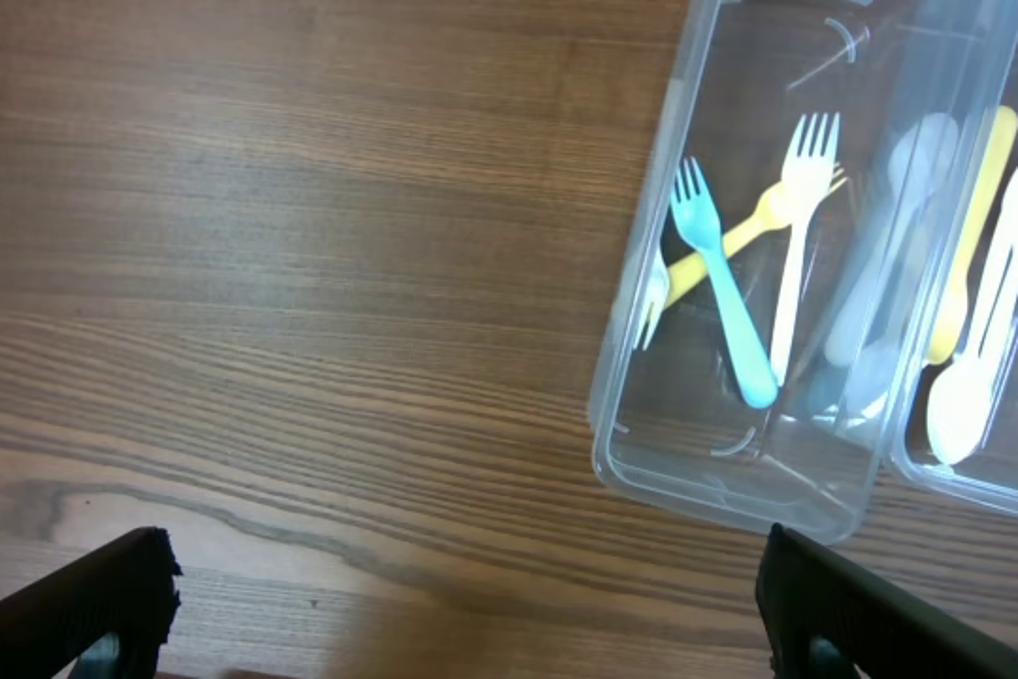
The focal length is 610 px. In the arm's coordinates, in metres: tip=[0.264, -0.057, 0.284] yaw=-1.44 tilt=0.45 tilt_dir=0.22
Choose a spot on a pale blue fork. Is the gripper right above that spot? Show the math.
Pale blue fork: pixel (692, 208)
Where the gripper would land: (490, 392)
Gap right in the image ≈ 0.126 m
Gap up in the image ≈ 0.117 m
Image right, in the arm's axes = (cos(yaw), sin(yaw)) = (cos(-1.44), sin(-1.44)) = (0.130, -0.991)
Image up, in the arm's axes = (-sin(yaw), cos(yaw)) = (0.991, 0.130)
Move = gap right * image right + gap up * image up = 0.126 * (0.130, -0.991) + 0.117 * (0.991, 0.130) = (0.132, -0.110) m
Goal = tip + move = (0.264, -0.057) + (0.132, -0.110) = (0.396, -0.167) m
Length of the move = sqrt(0.132^2 + (-0.110)^2) = 0.172 m
Lined up (within 0.02 m)? 0.172 >= 0.02, so no
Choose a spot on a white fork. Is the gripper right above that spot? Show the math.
White fork: pixel (811, 159)
Where the gripper would land: (490, 392)
Gap right in the image ≈ 0.200 m
Gap up in the image ≈ 0.148 m
Image right, in the arm's axes = (cos(yaw), sin(yaw)) = (cos(-1.44), sin(-1.44)) = (0.130, -0.991)
Image up, in the arm's axes = (-sin(yaw), cos(yaw)) = (0.991, 0.130)
Move = gap right * image right + gap up * image up = 0.200 * (0.130, -0.991) + 0.148 * (0.991, 0.130) = (0.173, -0.179) m
Goal = tip + move = (0.264, -0.057) + (0.173, -0.179) = (0.437, -0.236) m
Length of the move = sqrt(0.173^2 + (-0.179)^2) = 0.249 m
Lined up (within 0.02 m)? 0.249 >= 0.02, so no
